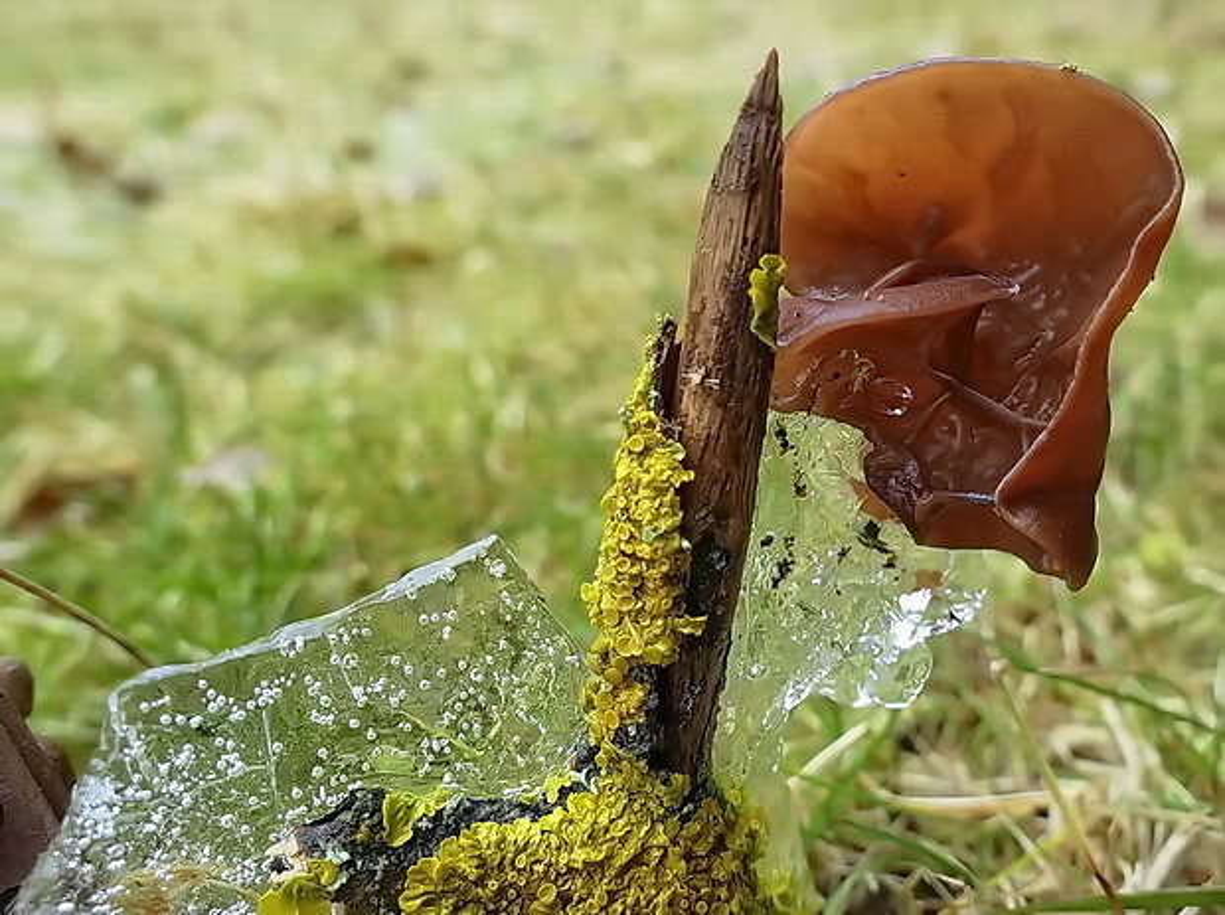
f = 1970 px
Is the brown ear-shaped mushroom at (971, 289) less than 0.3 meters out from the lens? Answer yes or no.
yes
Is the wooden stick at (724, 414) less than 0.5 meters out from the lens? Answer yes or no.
yes
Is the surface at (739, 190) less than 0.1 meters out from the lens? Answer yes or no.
no
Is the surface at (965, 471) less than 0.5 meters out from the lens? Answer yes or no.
yes
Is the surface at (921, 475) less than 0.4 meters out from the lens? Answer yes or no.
yes
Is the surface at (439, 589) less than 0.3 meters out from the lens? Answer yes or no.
yes
